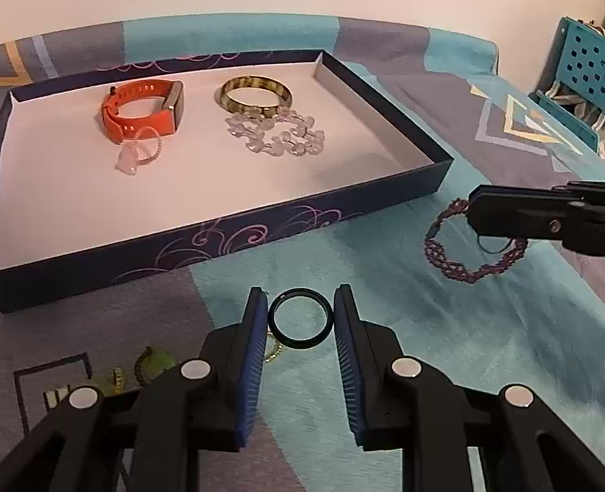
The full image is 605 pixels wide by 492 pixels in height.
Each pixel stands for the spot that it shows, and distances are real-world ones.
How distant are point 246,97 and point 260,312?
242 millimetres

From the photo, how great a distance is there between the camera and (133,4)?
284mm

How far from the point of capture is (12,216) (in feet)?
0.57

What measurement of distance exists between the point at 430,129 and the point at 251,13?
22.9 cm

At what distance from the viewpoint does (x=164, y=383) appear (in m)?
0.08

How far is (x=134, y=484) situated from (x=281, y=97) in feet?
1.02

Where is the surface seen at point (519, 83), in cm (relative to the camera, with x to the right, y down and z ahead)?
(51.7, -36.7, 71.6)

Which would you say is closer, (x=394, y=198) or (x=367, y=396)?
(x=367, y=396)

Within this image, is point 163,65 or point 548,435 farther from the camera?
point 163,65

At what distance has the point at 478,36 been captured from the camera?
1.770 ft

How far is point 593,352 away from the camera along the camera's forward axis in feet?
0.63

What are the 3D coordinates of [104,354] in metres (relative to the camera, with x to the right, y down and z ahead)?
(-0.088, 0.051, 0.147)

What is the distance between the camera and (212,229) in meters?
0.17

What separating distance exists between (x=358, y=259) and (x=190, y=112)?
173mm

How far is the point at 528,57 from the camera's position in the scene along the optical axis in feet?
2.16

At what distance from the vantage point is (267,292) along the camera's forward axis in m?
0.19

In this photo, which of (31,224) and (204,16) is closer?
(31,224)

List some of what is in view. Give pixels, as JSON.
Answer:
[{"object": "dark ring", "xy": [298, 319]}]
